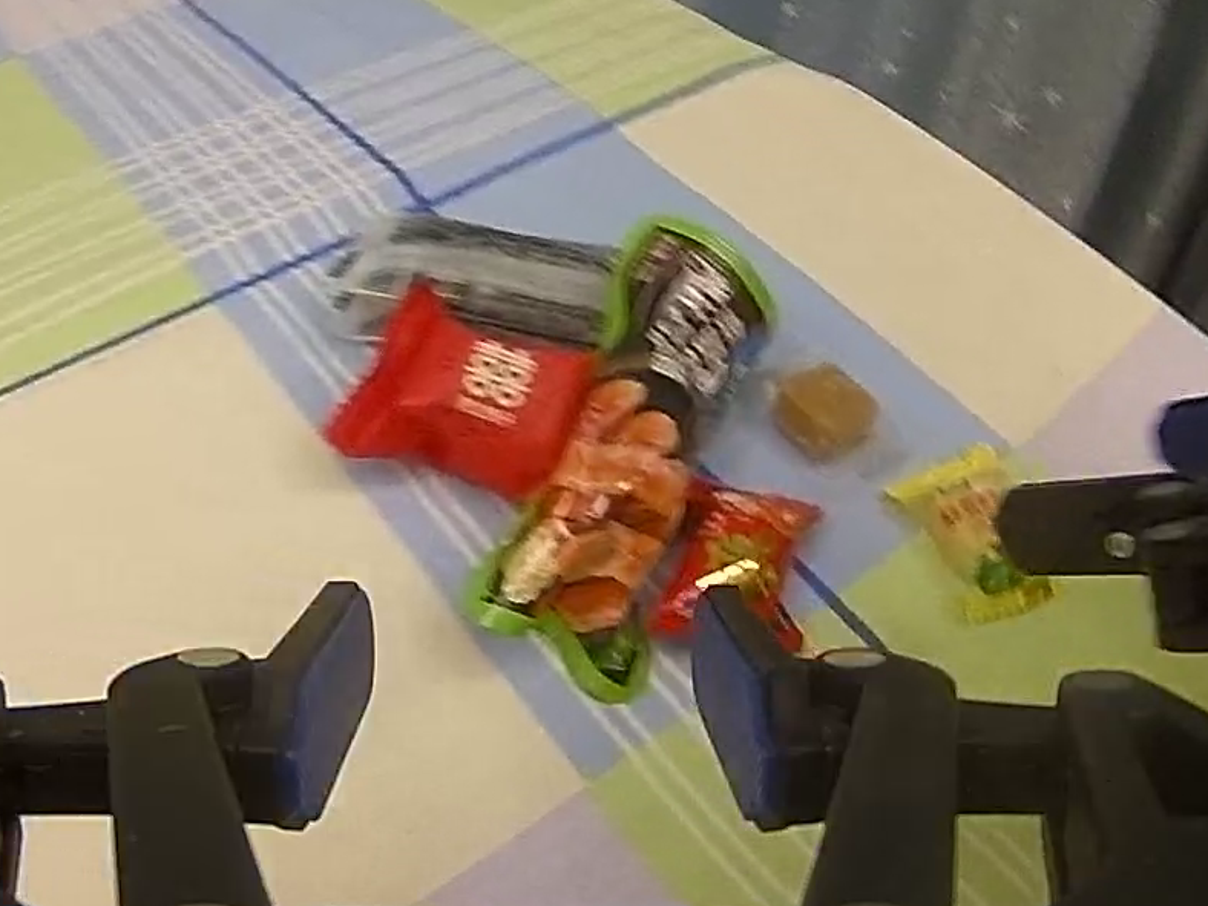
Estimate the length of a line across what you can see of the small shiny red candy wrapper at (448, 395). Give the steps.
Real size ≈ 4.9 cm
Edges: (373, 364), (565, 445)
Size in pixels = √((565 - 373)² + (445 - 364)²) = 208 px
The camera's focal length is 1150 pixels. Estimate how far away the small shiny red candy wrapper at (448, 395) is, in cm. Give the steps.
Depth = focal length · real size / size in pixels = 1150 · 4.9 / 208 = 27.1 cm
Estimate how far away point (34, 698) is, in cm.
22.0
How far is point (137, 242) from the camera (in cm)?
33.0
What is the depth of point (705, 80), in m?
0.41
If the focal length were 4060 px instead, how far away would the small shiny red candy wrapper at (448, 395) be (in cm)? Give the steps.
Depth = focal length · real size / size in pixels = 4060 · 4.9 / 208 = 95.6 cm
